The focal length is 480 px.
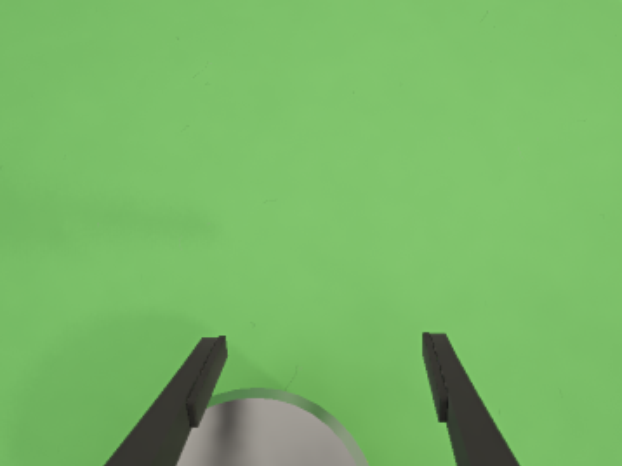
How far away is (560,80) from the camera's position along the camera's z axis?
276mm

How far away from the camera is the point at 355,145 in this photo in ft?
0.839

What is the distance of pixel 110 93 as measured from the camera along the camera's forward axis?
0.899ft

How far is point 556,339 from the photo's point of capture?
204 millimetres

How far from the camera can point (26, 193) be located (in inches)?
9.62

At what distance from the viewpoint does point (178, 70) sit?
0.924 feet

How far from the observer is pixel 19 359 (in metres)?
0.208

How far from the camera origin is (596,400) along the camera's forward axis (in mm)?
191

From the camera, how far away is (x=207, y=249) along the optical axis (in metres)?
0.229
